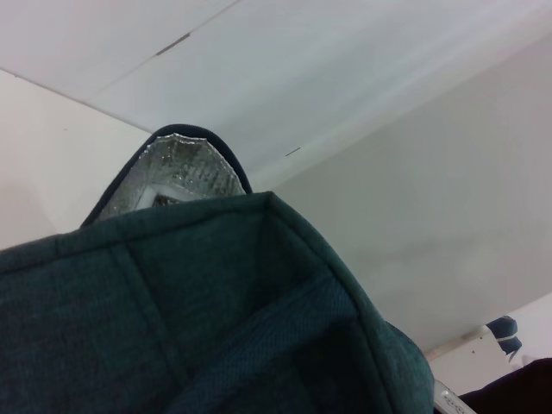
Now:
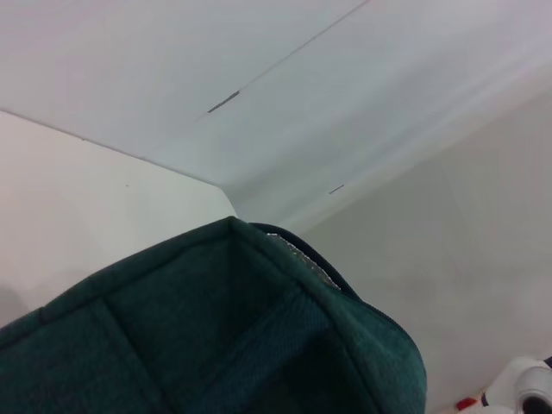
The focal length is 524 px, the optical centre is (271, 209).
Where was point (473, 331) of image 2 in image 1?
[419, 295]
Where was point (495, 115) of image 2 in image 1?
[452, 82]
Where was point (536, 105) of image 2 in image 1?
[491, 75]
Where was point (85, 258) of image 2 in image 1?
[10, 201]
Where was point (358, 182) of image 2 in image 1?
[314, 145]
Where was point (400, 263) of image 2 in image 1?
[353, 228]
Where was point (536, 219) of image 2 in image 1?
[486, 188]
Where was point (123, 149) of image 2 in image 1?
[60, 91]
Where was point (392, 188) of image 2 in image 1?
[348, 153]
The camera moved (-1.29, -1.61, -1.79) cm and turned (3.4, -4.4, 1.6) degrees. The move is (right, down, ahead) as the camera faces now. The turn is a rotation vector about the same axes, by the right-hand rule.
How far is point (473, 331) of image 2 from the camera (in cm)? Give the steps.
Same point in image 1: (419, 295)
Lens distortion: small
Corrected for the turn = (419, 295) rotated by (-3.4, 4.4, -1.6) degrees = (468, 325)
Shift in y = 325 - 331 = -6 px, too small to triangulate
Depth ≈ 138.4 cm
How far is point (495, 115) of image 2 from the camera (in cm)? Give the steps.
Same point in image 1: (452, 82)
Lens distortion: small
Corrected for the turn = (452, 82) rotated by (-3.4, 4.4, -1.6) degrees = (492, 106)
Shift in y = 106 - 115 = -9 px, too small to triangulate
Depth ≈ 130.2 cm
